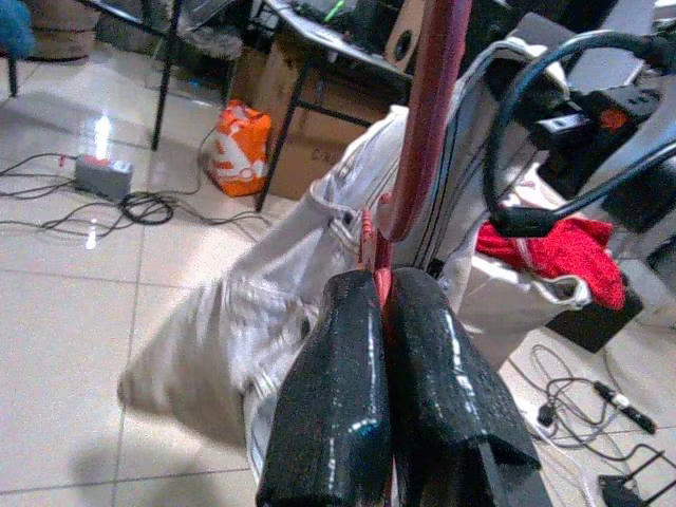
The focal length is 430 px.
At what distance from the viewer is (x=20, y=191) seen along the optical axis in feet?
4.092

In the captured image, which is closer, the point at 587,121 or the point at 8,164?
the point at 587,121

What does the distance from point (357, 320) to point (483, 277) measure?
536 mm

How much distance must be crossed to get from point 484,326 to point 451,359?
0.611m

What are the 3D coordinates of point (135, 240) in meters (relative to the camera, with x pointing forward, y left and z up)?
(1.282, 0.617, 0.034)

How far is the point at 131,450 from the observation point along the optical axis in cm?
83.5

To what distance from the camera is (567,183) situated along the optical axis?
0.776 feet

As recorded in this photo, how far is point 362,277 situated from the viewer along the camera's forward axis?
87mm

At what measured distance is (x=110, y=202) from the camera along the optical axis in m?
1.366

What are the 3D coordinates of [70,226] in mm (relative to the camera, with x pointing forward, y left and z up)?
(1217, 774, 71)

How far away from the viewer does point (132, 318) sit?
1061mm

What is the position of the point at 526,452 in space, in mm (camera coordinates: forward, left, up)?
(57, -25, -27)

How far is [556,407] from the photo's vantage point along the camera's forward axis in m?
1.489

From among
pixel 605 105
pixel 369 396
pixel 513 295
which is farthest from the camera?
pixel 513 295

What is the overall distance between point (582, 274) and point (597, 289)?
0.029 meters

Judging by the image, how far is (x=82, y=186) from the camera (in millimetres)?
1338

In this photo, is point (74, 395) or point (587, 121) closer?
point (587, 121)

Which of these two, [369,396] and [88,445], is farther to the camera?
[88,445]

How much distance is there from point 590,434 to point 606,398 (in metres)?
0.271

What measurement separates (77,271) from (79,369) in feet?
0.994

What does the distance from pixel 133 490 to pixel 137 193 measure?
3.179 ft

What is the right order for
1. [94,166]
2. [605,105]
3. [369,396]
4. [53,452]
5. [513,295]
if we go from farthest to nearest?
[94,166] > [53,452] > [513,295] > [605,105] > [369,396]

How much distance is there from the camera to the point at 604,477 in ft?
4.213
